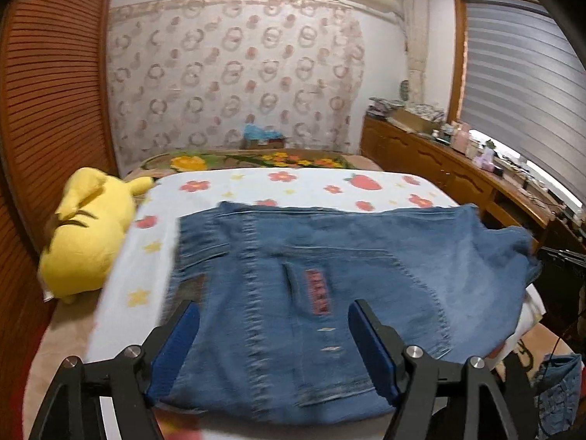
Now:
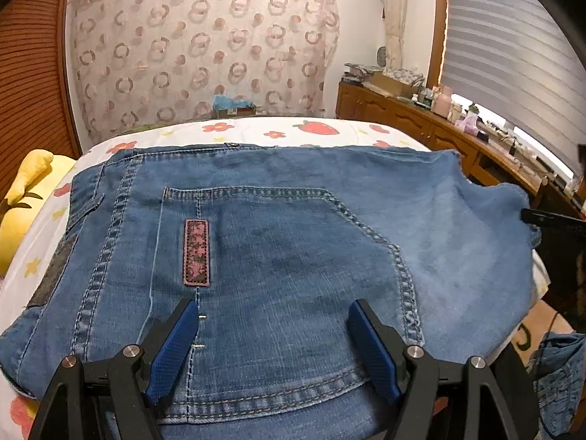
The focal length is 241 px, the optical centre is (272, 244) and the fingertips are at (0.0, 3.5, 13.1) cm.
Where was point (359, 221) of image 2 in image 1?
[410, 273]
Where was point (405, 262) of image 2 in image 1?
[439, 299]
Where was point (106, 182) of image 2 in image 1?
[223, 232]
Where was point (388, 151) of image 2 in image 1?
[423, 212]
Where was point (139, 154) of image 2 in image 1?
[249, 210]
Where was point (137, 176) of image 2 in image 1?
[257, 231]
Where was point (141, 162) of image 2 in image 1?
[255, 219]
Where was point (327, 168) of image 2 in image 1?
[386, 232]
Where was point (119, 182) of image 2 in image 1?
[241, 234]
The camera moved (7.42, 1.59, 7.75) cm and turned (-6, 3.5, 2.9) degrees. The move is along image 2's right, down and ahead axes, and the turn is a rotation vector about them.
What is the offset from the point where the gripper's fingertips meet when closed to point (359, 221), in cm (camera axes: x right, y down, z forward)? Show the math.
Match in image 1: (410, 273)
Lens distortion: too large to triangulate
Depth by eye: about 16.8 cm
Right of the camera: about 6.3 cm
Down from the camera: about -1.7 cm
Offset = (right, down, depth) - fingertips = (6.3, -1.7, 16.8) - (0.0, 3.5, 13.1) = (6.3, -5.2, 3.7) cm
Is that point where the fingertips would close? no
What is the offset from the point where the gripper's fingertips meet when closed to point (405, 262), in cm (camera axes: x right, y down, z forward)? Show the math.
Match in image 1: (439, 299)
Lens distortion: too large to triangulate
Depth by eye: about 13.9 cm
Right of the camera: about 8.6 cm
Down from the camera: about 1.1 cm
Offset = (right, down, depth) - fingertips = (8.6, 1.1, 13.9) - (0.0, 3.5, 13.1) = (8.6, -2.4, 0.8) cm
Is that point where the fingertips would close? no
